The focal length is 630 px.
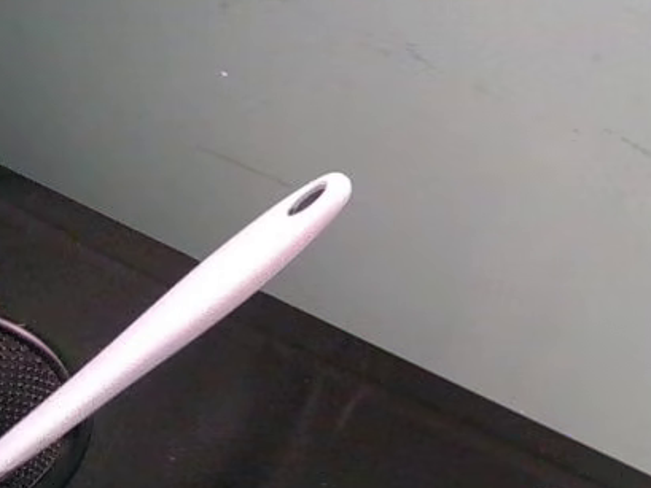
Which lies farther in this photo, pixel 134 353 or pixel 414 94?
pixel 414 94

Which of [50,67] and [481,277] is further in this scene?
[50,67]

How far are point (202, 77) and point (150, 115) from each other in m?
0.09

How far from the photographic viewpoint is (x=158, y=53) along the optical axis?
725mm

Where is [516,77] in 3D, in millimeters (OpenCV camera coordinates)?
(186, -162, 606)

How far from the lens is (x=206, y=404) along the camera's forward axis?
320mm

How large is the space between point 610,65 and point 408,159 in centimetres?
21.5

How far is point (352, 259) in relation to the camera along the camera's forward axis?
73.3 cm

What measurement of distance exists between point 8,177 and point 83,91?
1.228 feet

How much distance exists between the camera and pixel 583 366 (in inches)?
26.94

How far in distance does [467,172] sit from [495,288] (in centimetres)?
13.5

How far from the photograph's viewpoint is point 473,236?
0.68 metres

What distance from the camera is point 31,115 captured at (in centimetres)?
81.2

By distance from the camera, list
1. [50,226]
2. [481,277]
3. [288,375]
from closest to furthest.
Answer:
1. [288,375]
2. [50,226]
3. [481,277]

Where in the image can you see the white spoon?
(163, 326)

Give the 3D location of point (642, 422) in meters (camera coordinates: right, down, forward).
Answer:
(0.364, 0.205, 0.685)

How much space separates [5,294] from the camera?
0.34 meters

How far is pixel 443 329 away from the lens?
2.382 feet
